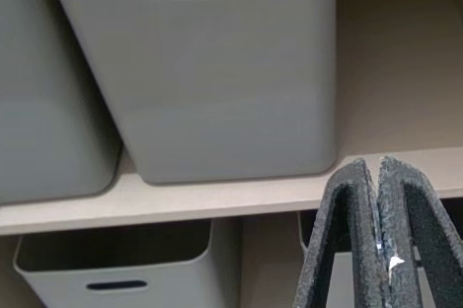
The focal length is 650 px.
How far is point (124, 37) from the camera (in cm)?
57.5
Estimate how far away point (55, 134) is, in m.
0.651
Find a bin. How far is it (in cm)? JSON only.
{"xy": [225, 120], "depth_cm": 66.0}
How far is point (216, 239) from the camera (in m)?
0.859
